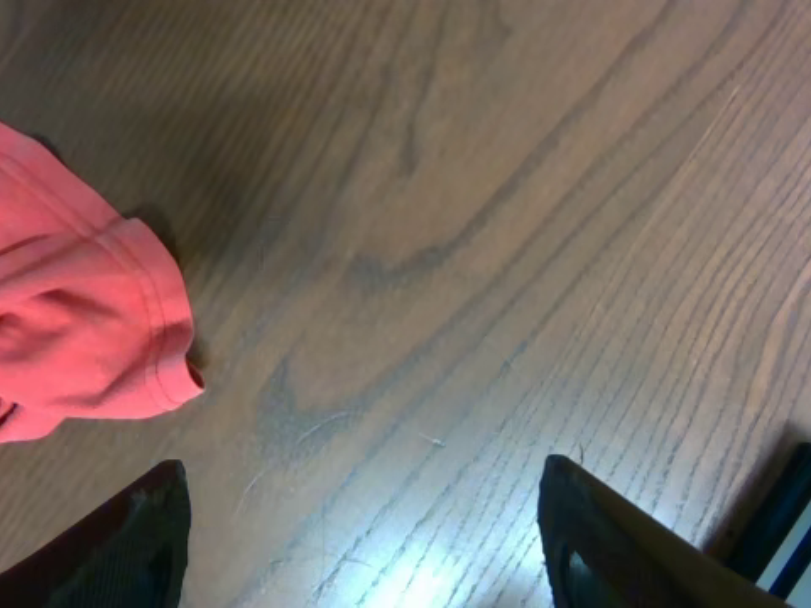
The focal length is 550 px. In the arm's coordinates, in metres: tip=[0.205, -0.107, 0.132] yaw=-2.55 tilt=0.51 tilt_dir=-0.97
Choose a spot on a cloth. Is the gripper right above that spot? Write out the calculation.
Cloth: at (10, 318)
Where the gripper would land: (362, 408)
Error right in the picture ~ -0.144 m
Error up in the picture ~ 0.038 m
Picture right, in the arm's axes = (cos(yaw), sin(yaw)) = (cos(-2.55), sin(-2.55)) = (-0.830, -0.558)
Picture up, in the arm's axes = (-sin(yaw), cos(yaw)) = (0.558, -0.830)
Move = error right * picture right + error up * picture up = -0.144 * (-0.830, -0.558) + 0.038 * (0.558, -0.830) = (0.141, 0.049) m
Goal = tip + move = (0.205, -0.107) + (0.141, 0.049) = (0.346, -0.058) m
Distance to move = sqrt(0.141**2 + 0.049**2) = 0.149 m
Lined up (within 0.02 m)? 0.149 >= 0.02, so no
